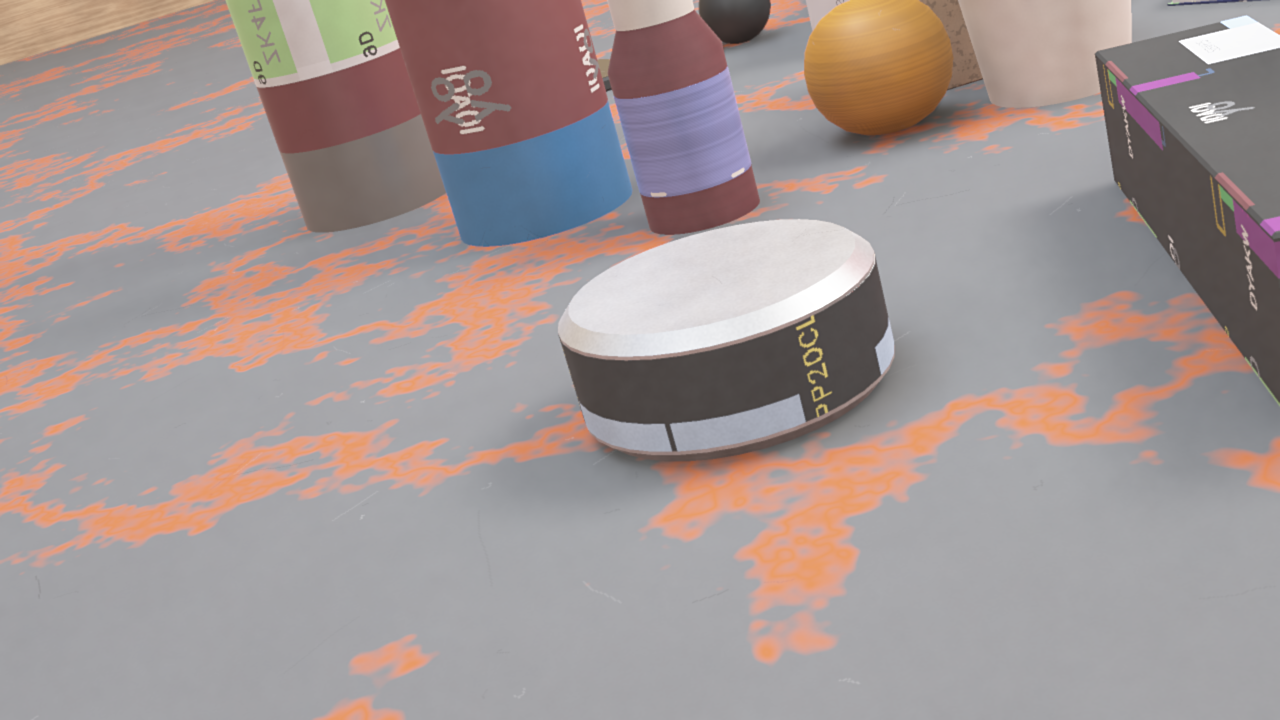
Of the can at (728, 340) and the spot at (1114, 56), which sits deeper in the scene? The spot at (1114, 56)
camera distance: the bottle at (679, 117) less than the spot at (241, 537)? No
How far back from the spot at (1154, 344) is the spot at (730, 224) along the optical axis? 188 millimetres
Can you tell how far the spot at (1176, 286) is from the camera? 395 millimetres
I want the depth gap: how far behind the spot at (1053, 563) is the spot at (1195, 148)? 68 millimetres
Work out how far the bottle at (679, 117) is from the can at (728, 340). 204 millimetres
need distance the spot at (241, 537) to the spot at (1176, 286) 257 millimetres
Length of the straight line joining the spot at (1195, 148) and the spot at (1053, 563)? 124 millimetres
